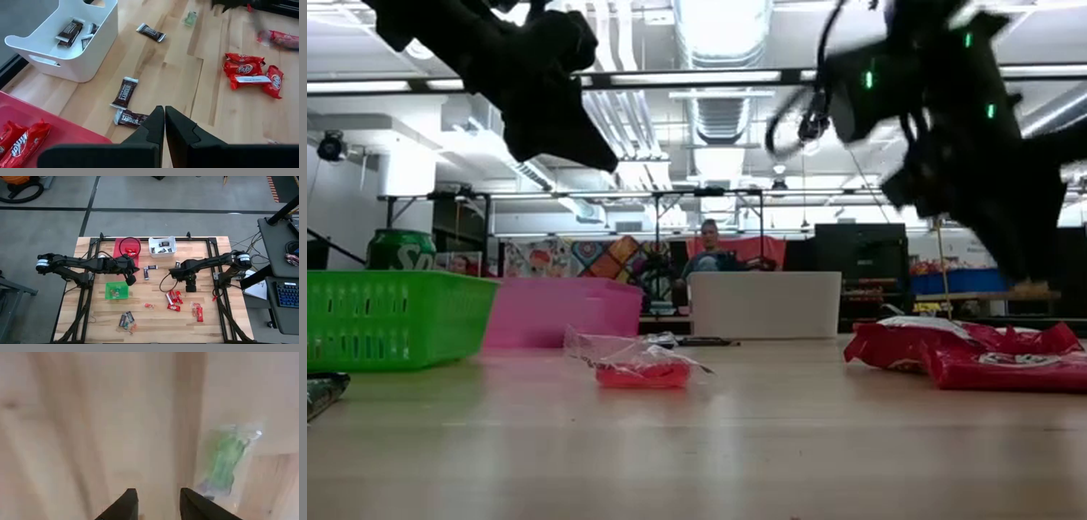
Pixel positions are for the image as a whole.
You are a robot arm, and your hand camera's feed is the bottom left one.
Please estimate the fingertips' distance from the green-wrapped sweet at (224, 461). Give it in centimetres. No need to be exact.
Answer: About 8 centimetres
